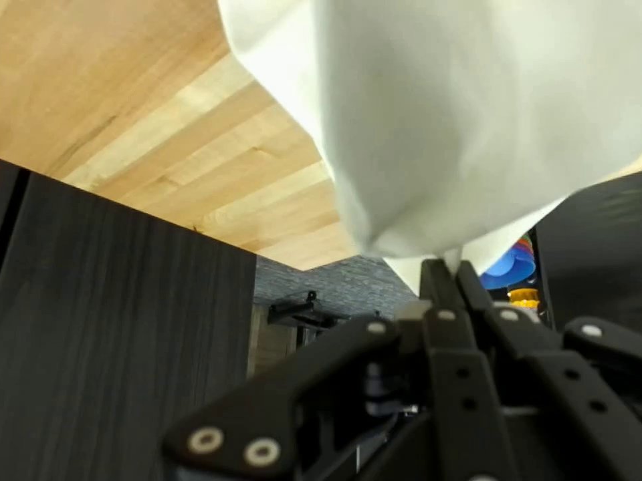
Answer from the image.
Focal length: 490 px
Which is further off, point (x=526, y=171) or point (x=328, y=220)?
Point (x=328, y=220) is the more distant one.
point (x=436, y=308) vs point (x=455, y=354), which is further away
Point (x=436, y=308) is further away.
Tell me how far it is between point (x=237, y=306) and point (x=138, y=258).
Roughly 182 mm in a straight line.
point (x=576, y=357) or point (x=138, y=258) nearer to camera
Point (x=576, y=357) is closest.
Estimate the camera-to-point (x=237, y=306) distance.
877 mm from the camera.
